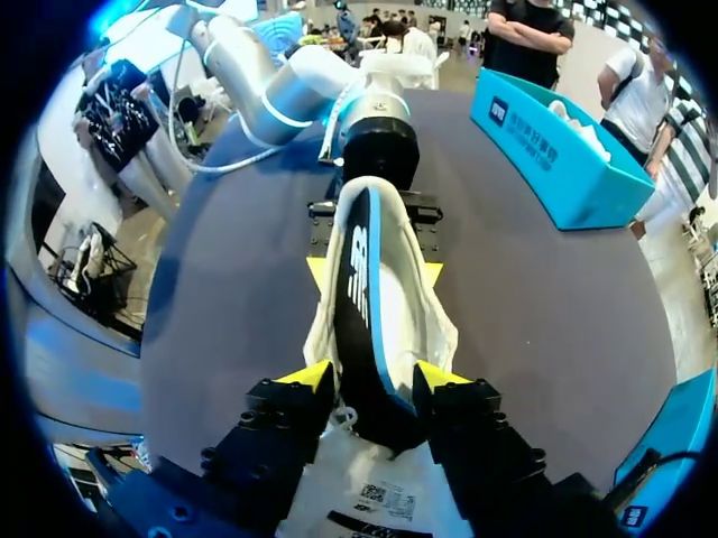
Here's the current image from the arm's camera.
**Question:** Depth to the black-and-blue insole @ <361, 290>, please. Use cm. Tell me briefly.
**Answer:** The distance between the lens and the black-and-blue insole @ <361, 290> is 12.4 centimetres.

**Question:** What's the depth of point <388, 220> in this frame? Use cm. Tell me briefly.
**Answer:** The distance between the lens and point <388, 220> is 15.5 centimetres.

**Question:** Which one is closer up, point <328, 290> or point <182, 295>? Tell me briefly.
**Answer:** The nearer to the camera, of point <328, 290> and point <182, 295>, is point <328, 290>.

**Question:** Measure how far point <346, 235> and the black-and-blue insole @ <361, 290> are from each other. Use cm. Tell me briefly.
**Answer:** A straight line from point <346, 235> to the black-and-blue insole @ <361, 290> would be 4.7 centimetres long.

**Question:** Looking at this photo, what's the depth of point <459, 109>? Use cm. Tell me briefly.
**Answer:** The range from the camera to point <459, 109> is 47.3 centimetres.

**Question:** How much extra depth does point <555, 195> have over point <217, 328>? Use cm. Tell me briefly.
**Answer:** The camera's distance to point <555, 195> is greater than its distance to point <217, 328> by 5.0 centimetres.

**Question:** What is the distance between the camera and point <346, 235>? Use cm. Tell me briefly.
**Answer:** Point <346, 235> appears at a camera distance of 15.4 centimetres.

